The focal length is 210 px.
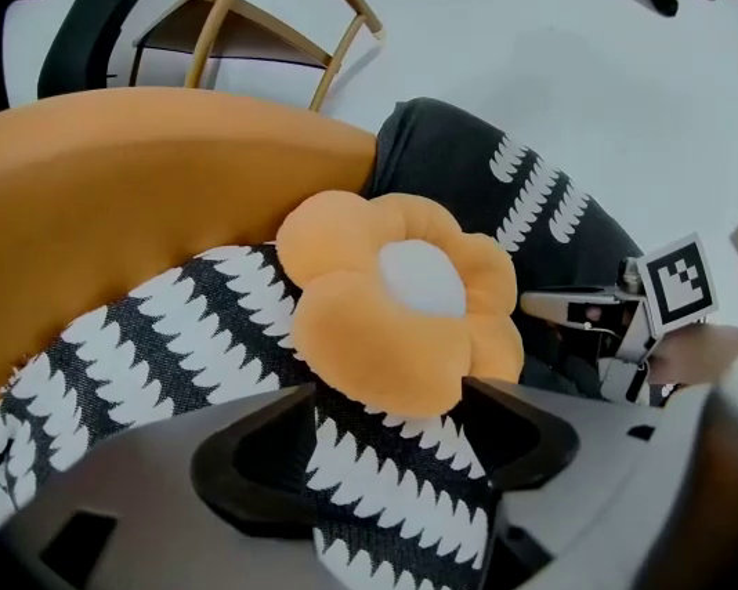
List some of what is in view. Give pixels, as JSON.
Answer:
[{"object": "striped pillow", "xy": [397, 499]}]

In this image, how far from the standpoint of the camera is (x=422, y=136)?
0.27 m

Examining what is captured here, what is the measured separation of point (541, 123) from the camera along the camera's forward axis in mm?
230

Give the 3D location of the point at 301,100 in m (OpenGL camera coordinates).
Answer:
(-0.192, 0.514, -0.413)

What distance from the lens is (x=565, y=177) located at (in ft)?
0.71

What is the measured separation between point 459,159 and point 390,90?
0.836 feet

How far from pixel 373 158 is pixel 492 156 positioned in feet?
0.61

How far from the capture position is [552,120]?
217mm

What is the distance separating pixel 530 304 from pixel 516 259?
0.12 m

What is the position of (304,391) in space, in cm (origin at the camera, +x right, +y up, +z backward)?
(-3.3, -5.0, -10.1)

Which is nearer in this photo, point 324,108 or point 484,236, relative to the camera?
point 484,236

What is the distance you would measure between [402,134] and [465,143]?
0.10 metres

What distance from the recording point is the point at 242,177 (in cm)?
15.2

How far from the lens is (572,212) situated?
0.22 metres

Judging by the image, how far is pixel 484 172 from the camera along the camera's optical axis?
0.848ft

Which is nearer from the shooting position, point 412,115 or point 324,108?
point 412,115

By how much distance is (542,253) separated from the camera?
25.9cm
